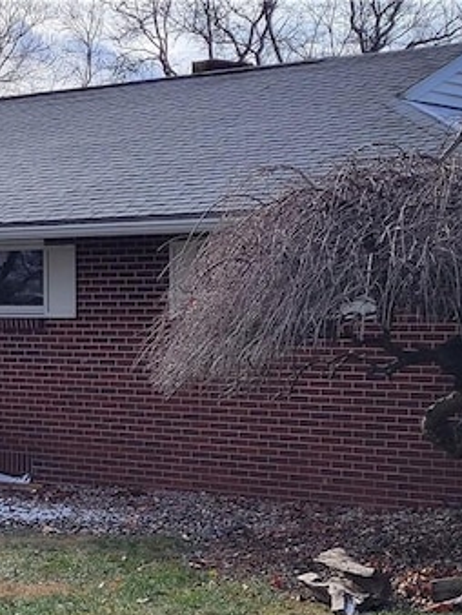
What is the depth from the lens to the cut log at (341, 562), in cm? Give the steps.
Edges: (321, 552), (373, 576)
True size parallel to the image plane ≈ 37.3 cm
Size in pixels = sqrt((373 - 321)^2 + (576 - 552)^2) = 57 px
Focal length ≈ 1180 px
Distance = focal length * true size / size in pixels = 1180 * 37.3 / 57 = 772.2 cm
